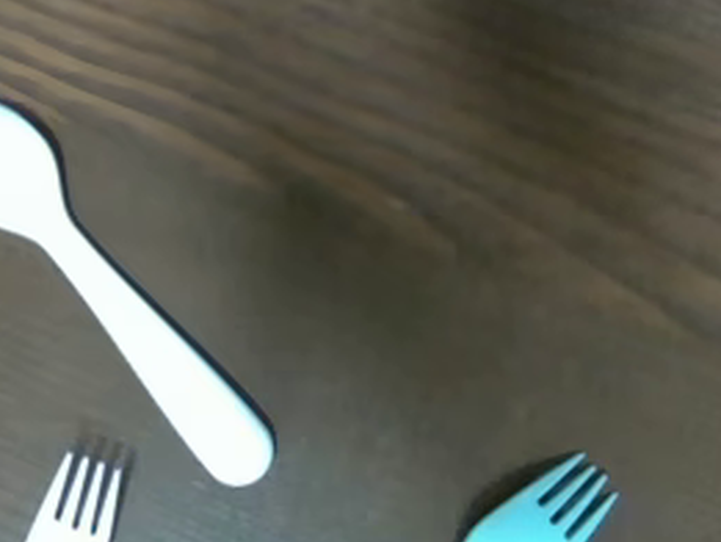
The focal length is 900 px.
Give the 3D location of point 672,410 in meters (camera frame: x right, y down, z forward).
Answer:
(0.095, 0.044, 0.289)

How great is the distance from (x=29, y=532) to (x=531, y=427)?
16.1cm

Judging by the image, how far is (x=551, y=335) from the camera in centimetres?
29.2

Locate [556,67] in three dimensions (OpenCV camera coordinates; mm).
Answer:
(62, -65, 312)

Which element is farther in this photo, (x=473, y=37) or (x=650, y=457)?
(x=473, y=37)

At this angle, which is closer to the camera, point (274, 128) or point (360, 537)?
point (360, 537)

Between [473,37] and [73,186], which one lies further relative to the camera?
[473,37]

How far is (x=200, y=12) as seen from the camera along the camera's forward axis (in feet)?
1.01

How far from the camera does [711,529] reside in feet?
0.93

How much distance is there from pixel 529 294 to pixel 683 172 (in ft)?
0.21

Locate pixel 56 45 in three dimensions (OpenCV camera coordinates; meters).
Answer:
(-0.104, -0.077, 0.303)

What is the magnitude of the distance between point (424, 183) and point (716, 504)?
0.13 m

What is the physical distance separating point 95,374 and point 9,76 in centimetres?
10.7

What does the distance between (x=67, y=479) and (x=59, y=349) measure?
0.04 metres

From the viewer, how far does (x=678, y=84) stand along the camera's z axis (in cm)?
31.3

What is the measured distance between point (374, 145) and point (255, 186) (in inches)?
1.62

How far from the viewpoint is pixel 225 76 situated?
0.997 ft

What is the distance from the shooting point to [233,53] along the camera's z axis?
306 millimetres

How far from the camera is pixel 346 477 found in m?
0.28

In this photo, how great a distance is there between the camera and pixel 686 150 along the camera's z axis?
0.31 meters

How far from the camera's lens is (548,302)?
0.965 ft
